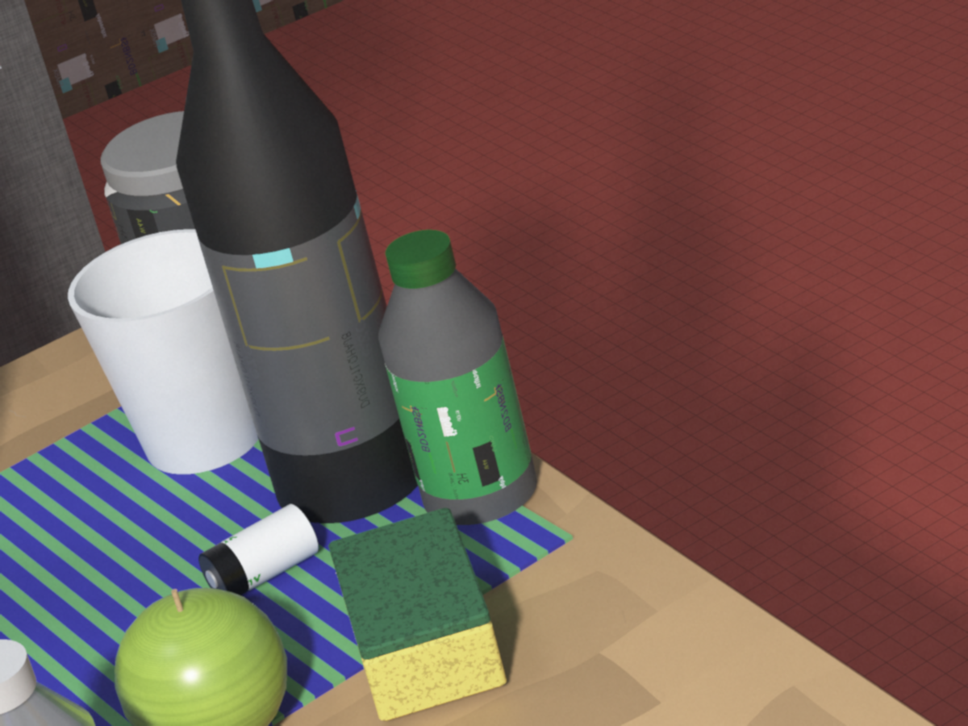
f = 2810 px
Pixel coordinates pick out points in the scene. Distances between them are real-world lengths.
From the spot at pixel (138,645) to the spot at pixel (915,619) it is 1.58 m.
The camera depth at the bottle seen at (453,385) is 1.27 m.
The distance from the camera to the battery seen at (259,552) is 1.29 m.
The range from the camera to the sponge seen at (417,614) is 1.19 m.
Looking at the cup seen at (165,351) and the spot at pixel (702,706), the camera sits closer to the spot at pixel (702,706).
